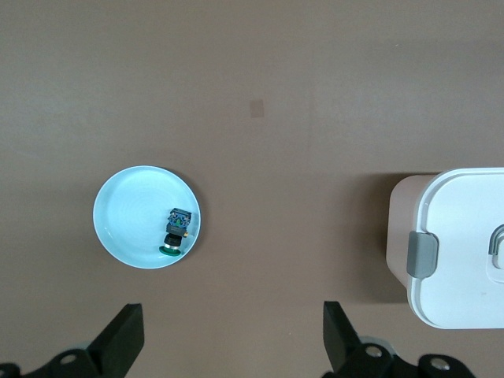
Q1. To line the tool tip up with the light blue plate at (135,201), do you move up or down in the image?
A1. up

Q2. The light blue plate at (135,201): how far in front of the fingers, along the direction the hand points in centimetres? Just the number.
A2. 37.7

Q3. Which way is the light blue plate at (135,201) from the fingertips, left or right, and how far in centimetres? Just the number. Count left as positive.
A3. +20.1

